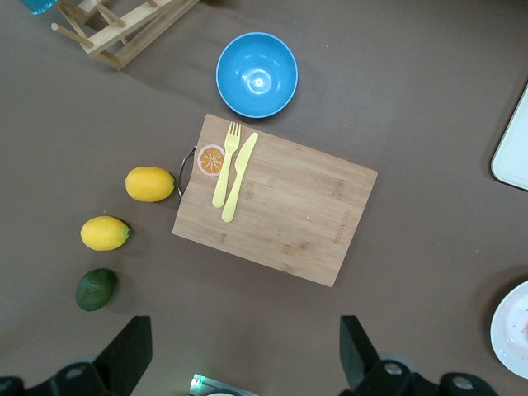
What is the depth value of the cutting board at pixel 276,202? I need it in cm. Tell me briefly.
Close to 59.8 cm.
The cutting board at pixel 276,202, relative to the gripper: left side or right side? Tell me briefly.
Right, I think.
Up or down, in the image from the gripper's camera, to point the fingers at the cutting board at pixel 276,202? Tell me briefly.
Up from the camera's view.
